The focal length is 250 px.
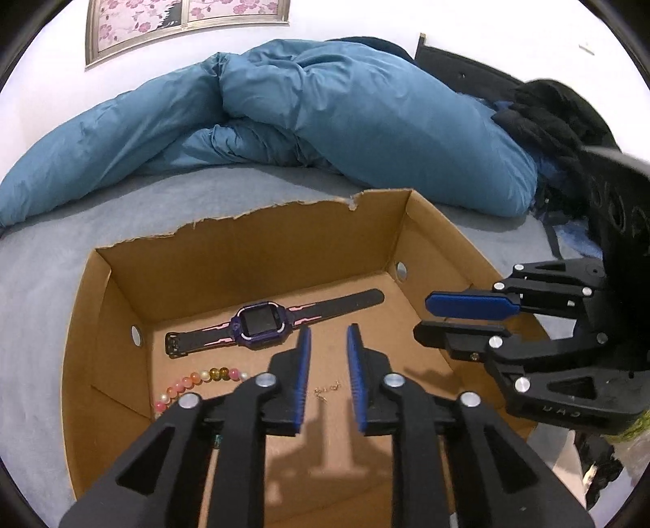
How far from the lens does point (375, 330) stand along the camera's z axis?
246 millimetres

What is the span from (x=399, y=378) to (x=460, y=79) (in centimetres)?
145.0

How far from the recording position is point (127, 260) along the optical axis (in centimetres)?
15.4

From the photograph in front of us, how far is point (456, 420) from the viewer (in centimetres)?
6.3

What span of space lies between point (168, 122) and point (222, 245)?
0.39m

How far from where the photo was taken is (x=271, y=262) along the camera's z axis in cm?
22.1

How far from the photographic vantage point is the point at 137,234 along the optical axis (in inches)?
11.99

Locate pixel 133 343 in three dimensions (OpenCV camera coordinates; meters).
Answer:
(-0.174, 0.063, 0.172)

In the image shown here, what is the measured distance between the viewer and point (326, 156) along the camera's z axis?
38.6 centimetres

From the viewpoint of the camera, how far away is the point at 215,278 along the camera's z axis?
20.7 cm

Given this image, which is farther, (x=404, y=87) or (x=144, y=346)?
(x=404, y=87)

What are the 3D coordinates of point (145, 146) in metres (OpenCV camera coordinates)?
(-0.355, -0.252, 0.352)

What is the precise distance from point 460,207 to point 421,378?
38.0 centimetres

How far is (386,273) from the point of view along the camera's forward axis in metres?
0.30

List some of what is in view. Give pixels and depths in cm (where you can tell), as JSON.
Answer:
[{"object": "grey bedsheet", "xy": [44, 276]}, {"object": "small thin chain", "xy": [323, 390]}, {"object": "purple smartwatch", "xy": [262, 322], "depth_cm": 22.1}, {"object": "bead bracelet", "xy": [193, 381]}, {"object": "rumpled blue duvet", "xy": [325, 113], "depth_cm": 30.7}, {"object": "open cardboard box", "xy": [252, 243], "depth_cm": 19.9}]

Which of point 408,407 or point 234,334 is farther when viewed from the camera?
point 234,334

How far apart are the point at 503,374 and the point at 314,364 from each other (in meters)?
0.16

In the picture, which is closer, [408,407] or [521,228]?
[408,407]
